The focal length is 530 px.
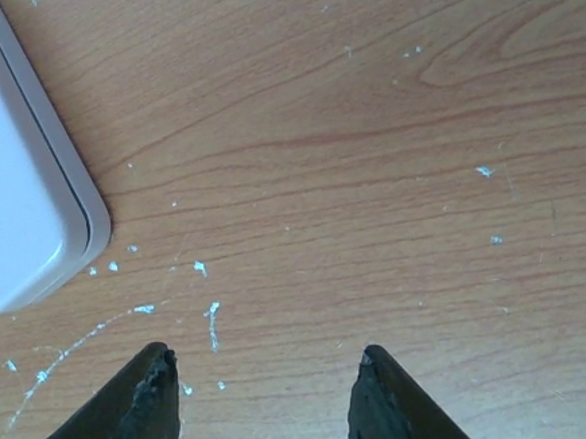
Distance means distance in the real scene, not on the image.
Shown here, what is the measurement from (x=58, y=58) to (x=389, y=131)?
0.163 metres

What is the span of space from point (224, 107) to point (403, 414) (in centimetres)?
16.6

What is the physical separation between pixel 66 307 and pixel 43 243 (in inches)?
1.98

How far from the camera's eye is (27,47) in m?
0.249

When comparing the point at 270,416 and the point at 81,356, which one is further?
the point at 81,356

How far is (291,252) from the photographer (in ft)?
0.674

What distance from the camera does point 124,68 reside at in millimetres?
229

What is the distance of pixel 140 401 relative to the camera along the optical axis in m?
0.069

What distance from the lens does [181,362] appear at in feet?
0.742

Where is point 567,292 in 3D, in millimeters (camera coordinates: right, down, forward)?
(87, 23, 174)

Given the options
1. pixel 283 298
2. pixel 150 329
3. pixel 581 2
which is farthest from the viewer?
pixel 150 329

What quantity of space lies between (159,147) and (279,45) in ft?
0.223

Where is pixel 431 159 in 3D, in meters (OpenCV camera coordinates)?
(0.048, -0.021, 0.185)

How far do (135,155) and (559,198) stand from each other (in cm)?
16.6

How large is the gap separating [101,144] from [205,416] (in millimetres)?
128

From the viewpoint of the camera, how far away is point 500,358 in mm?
182

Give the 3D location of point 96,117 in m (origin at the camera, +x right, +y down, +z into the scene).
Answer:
(-0.091, -0.047, 0.235)

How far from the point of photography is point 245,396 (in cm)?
21.6

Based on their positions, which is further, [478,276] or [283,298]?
[283,298]

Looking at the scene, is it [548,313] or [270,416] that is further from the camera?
[270,416]

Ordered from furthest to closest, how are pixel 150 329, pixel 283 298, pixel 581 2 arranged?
pixel 150 329
pixel 283 298
pixel 581 2

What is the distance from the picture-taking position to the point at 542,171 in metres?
0.174

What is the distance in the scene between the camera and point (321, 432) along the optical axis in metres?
0.206
